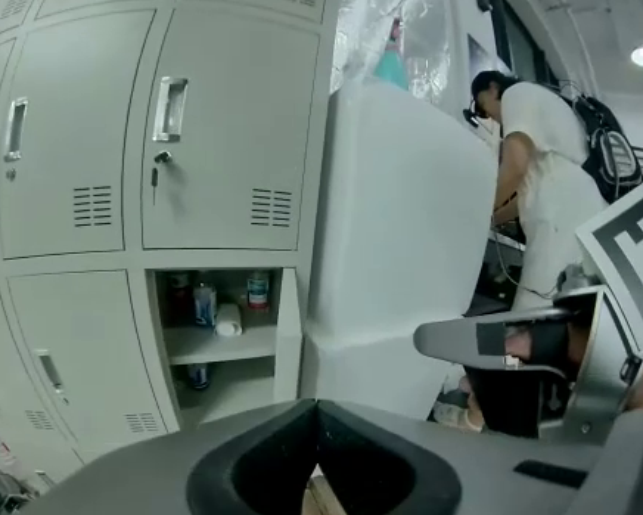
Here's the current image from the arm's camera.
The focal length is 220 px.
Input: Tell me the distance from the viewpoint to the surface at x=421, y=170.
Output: ~0.420 m
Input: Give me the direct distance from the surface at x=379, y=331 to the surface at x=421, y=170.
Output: ~0.346 m
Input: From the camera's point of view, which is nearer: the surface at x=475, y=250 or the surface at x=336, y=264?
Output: The surface at x=336, y=264
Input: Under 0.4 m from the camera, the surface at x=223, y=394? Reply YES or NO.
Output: NO
